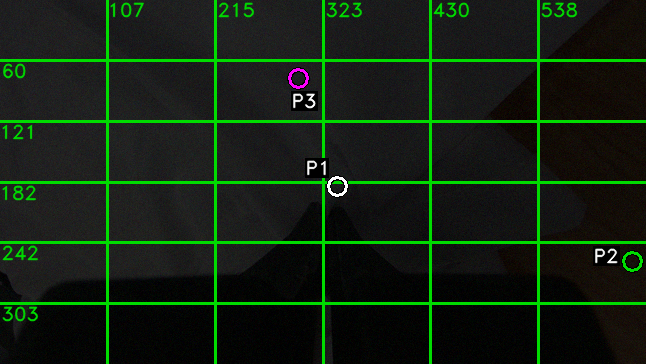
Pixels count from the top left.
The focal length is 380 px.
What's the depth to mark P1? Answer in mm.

Around 156 mm.

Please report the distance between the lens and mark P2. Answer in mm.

133 mm from the camera.

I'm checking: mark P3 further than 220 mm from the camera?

no

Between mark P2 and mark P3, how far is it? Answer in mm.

141 mm

